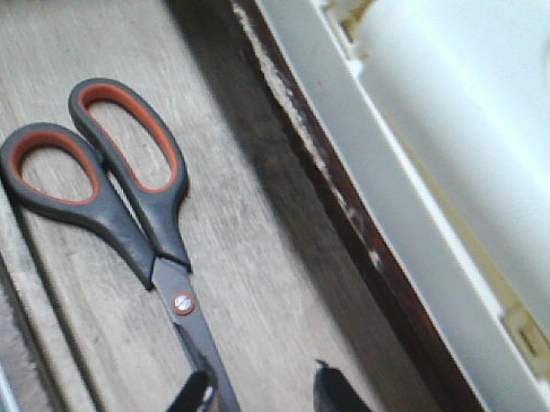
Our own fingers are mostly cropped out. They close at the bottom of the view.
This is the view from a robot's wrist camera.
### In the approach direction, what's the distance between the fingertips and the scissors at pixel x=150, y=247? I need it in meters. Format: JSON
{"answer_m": 0.145}

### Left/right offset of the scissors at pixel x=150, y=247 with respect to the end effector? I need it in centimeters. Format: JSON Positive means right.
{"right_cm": -5.5}

